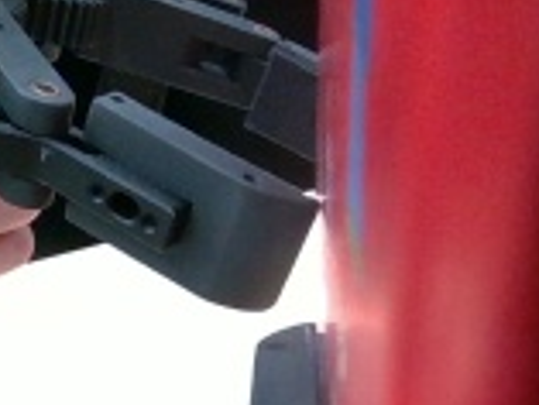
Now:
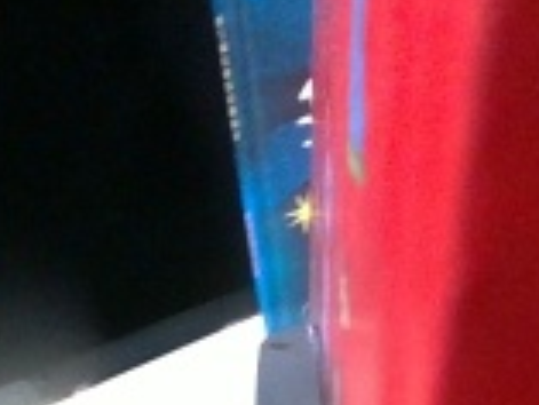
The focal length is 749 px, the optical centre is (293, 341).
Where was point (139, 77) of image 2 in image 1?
out of view
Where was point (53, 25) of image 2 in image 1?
out of view
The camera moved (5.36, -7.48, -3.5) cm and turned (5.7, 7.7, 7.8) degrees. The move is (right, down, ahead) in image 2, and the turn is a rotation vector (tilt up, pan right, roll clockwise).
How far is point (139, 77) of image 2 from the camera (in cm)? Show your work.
In image 1: out of view, so can't triangulate
Depth by eye ~ 103.5 cm
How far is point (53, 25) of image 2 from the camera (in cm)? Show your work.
In image 1: out of view, so can't triangulate
Depth by eye ~ 95.0 cm
